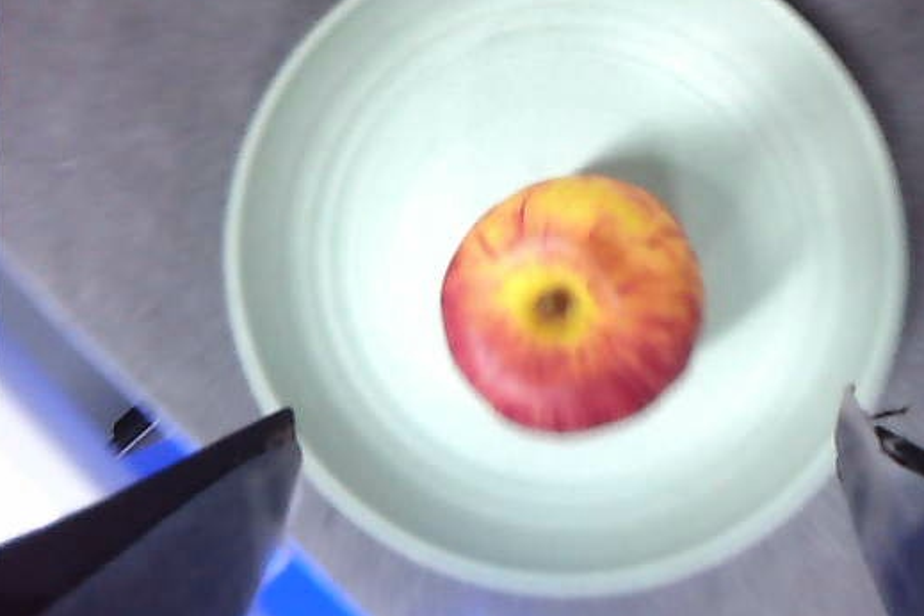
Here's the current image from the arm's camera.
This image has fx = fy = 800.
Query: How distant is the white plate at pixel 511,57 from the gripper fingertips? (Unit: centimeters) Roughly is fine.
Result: approx 15cm
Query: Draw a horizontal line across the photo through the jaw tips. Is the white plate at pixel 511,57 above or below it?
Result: In the photo, the white plate at pixel 511,57 is above the jaw tips.
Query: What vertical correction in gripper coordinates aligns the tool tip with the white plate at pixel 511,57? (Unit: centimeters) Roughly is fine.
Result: It's 5cm up.
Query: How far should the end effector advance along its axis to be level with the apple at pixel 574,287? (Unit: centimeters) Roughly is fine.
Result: The apple at pixel 574,287 is 7cm ahead.
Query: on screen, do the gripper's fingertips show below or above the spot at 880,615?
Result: In the picture, the gripper's fingertips are above the spot at 880,615.
